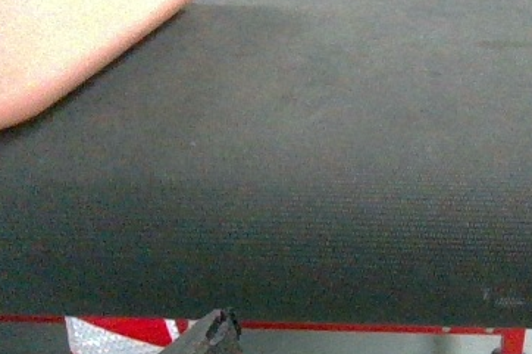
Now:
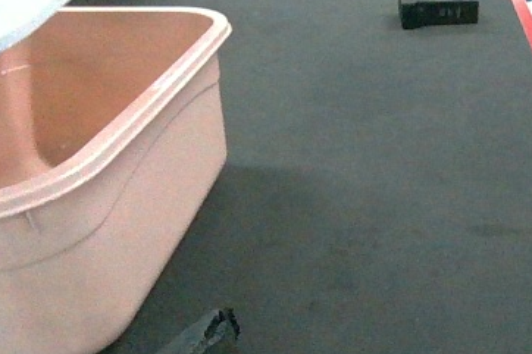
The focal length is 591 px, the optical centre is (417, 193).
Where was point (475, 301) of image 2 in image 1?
[485, 94]
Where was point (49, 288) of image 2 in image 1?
out of view
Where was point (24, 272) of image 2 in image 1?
out of view
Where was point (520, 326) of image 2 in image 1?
out of view
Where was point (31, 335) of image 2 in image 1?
out of view
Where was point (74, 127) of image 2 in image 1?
out of view
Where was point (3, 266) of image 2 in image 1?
out of view
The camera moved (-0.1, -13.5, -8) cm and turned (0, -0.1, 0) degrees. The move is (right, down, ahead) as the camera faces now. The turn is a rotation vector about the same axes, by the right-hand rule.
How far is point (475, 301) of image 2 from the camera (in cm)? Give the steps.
Match in image 1: (485, 94)
Lens distortion: small
Without the rotation = (485, 94) rotated by (0, 0.1, 0) degrees = (486, 94)
Shift in y = 94 - 301 = -207 px
Pixels from centre = 94 - 193 = -99 px
Depth = (focal length * move down - pixels from centre * move ahead) / shift = (591 * (-13.5) - (-99) * (-8)) / (-207) = (-7978.5 - 792) / (-207) = -8770.5 / (-207) = 42.4 cm
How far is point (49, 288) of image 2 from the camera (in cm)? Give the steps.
Match in image 1: out of view, so can't triangulate
Depth ≈ 31.4 cm
